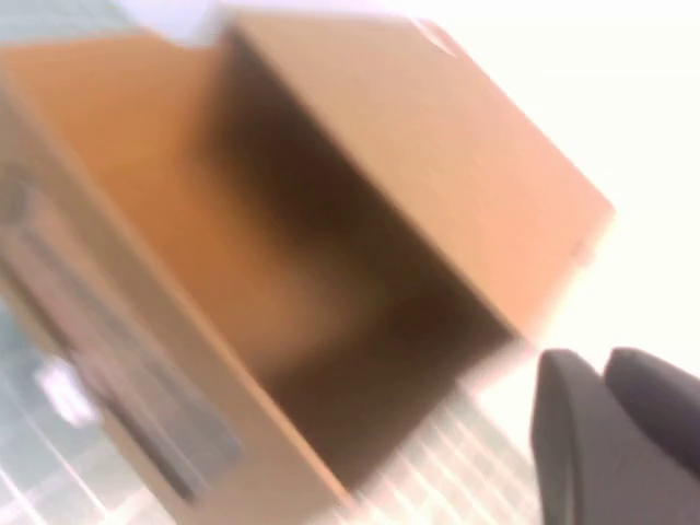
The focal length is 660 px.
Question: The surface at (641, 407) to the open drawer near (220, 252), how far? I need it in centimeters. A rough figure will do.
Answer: Around 43 cm.

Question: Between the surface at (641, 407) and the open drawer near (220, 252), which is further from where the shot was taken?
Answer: The open drawer near (220, 252).

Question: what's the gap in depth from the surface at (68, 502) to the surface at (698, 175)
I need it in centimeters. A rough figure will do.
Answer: Around 15 cm.

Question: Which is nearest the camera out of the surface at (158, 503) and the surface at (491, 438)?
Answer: The surface at (158, 503).

